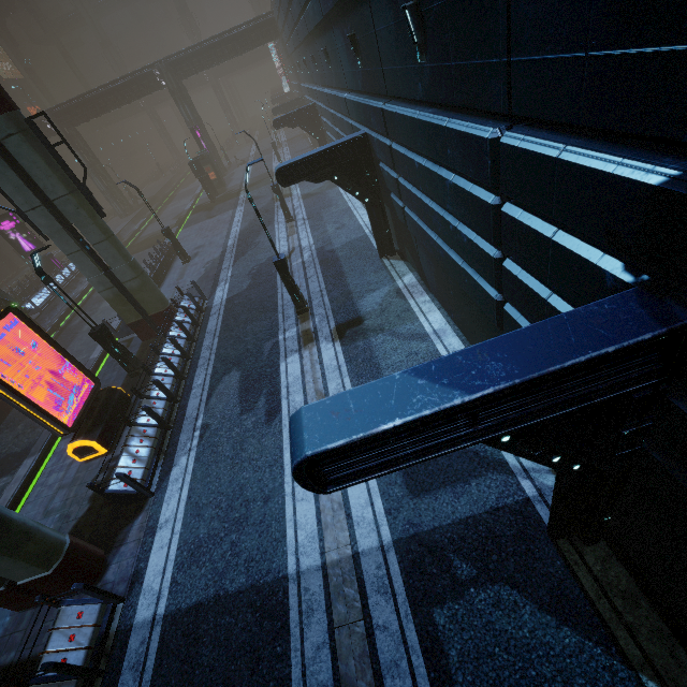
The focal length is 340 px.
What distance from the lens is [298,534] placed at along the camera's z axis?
24.7ft

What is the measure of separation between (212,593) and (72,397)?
13099 mm

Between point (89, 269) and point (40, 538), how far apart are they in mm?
10740

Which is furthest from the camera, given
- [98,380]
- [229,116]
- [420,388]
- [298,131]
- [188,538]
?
[229,116]

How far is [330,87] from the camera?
19.0 meters

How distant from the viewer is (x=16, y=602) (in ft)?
25.8

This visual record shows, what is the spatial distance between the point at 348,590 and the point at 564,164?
24.4 feet

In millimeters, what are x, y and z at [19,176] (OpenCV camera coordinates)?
(-11056, -5702, 11734)

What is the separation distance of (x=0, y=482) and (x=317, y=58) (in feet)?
82.5

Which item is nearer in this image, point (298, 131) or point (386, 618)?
point (386, 618)

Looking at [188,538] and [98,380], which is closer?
[188,538]

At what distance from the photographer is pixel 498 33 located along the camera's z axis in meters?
4.17

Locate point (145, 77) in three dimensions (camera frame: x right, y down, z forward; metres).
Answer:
(-21.03, -28.21, 36.47)

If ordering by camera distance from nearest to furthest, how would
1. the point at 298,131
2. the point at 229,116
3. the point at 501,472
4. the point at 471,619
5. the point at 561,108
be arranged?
the point at 561,108, the point at 471,619, the point at 501,472, the point at 298,131, the point at 229,116

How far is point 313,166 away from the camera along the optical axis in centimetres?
1260

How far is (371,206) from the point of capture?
14.0 m

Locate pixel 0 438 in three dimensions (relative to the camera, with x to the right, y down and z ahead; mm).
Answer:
(-16412, 4546, 16438)

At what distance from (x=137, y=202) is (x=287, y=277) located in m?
46.6

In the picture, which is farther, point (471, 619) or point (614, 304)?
point (471, 619)

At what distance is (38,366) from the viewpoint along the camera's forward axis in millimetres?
21234

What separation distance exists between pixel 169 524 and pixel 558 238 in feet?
33.6

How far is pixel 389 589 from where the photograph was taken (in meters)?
6.27

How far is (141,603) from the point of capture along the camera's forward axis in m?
7.49
